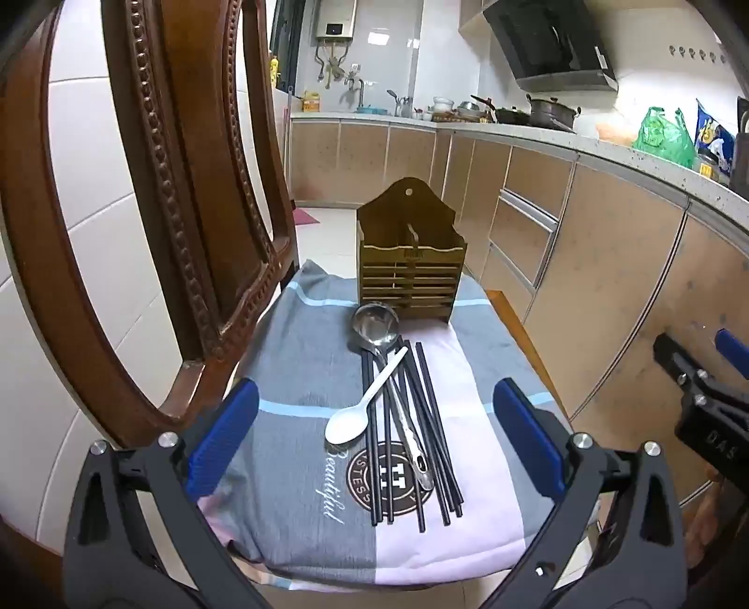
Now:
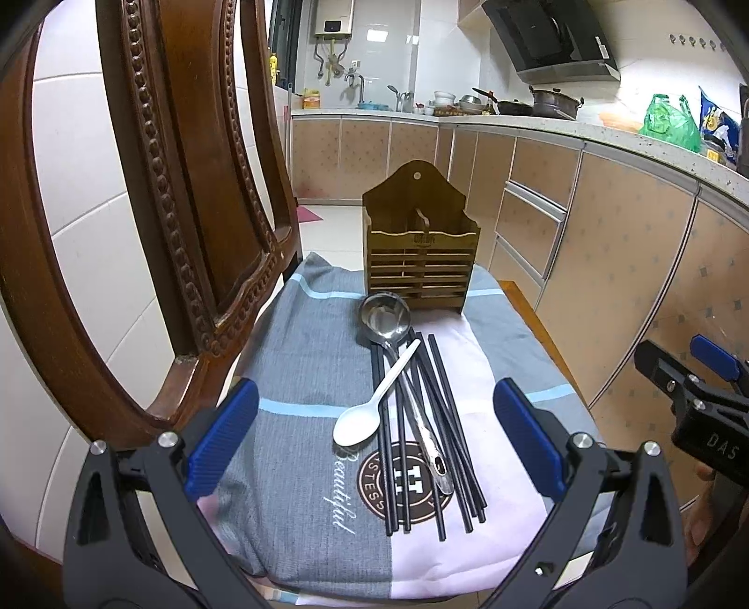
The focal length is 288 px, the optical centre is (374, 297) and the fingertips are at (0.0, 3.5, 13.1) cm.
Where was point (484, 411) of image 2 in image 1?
[465, 415]
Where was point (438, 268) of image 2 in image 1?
[426, 280]
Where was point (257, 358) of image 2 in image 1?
[256, 362]
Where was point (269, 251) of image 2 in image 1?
[268, 262]
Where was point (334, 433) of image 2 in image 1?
[326, 432]
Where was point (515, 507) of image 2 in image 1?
[490, 504]
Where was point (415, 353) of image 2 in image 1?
[403, 359]
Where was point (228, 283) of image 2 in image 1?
[230, 291]
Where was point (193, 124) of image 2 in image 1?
[195, 125]
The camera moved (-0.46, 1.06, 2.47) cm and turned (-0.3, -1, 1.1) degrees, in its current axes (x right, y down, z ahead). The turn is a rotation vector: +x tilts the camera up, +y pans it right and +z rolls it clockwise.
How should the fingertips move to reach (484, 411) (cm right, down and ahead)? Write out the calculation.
In image 1: (465, 415)
Lens distortion: too large to triangulate
Depth ~ 26.8 cm
Right of the camera ~ 11.5 cm
Down from the camera ~ 11.8 cm
From the fingertips = (right, down, depth) - fingertips = (11.5, 11.8, 26.8) - (0.0, 3.5, 13.1) = (11.5, 8.3, 13.7) cm
Between the fingers? no
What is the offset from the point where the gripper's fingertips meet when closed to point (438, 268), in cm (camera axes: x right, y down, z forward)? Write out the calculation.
In image 1: (426, 280)
Lens distortion: small
Without the rotation = (426, 280) rotated by (0.3, 1, -1.1) degrees = (431, 277)
Disparity in y = 277 - 268 = 9 px, too small to triangulate
Depth ~ 36.4 cm
Right of the camera ~ 8.2 cm
Down from the camera ~ -3.8 cm
From the fingertips = (right, down, depth) - fingertips = (8.2, -3.8, 36.4) - (0.0, 3.5, 13.1) = (8.2, -7.3, 23.3) cm
Between the fingers? no
